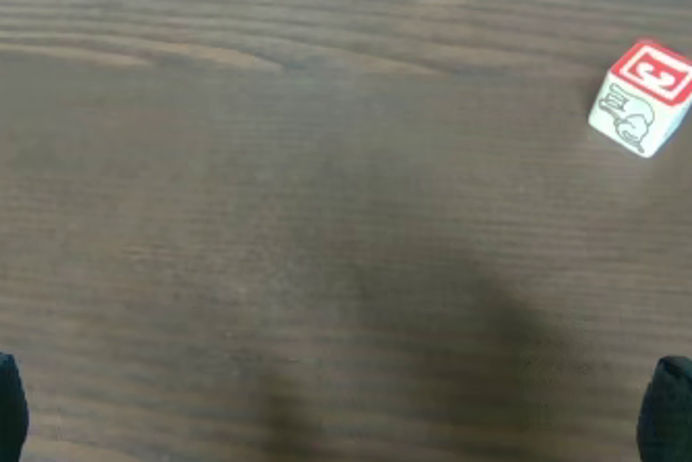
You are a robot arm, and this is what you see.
How far ahead along the tool axis is the red-edged block located at [649, 67] from the TCP (centimetres)?
18.7 cm
How far left/right must the TCP travel to sit in line with the red-edged block located at [649, 67] (centimetres)?
right 13.0 cm
